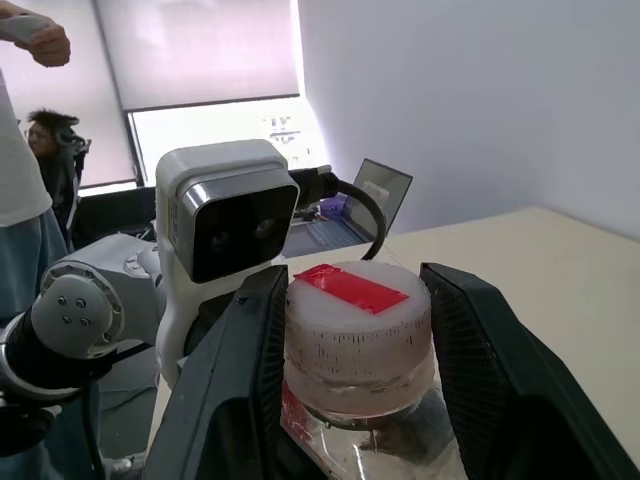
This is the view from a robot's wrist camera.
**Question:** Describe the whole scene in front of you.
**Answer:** A clear bottle with a whitish lid and a strip of red tape is between two black gripper fingers, next to a pale tabletop. To the left is a white and grey robotic arm with a camera-like head, and behind it are an open laptop and a bright window with blinds. Two people are partly visible on the left side of the room.

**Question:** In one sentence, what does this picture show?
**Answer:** It shows black gripper jaws around a capped clear bottle in a bright room, with a white robotic arm, a laptop and people in the background.

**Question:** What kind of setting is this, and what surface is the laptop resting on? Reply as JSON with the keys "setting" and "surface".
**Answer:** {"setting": "indoor room with a window and blinds", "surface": "pale cream tabletop"}

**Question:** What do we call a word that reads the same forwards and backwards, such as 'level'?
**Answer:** It is called a palindrome.

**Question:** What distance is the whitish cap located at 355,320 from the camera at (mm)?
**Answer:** Approx. 86mm

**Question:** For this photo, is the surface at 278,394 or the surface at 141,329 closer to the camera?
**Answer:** The surface at 278,394

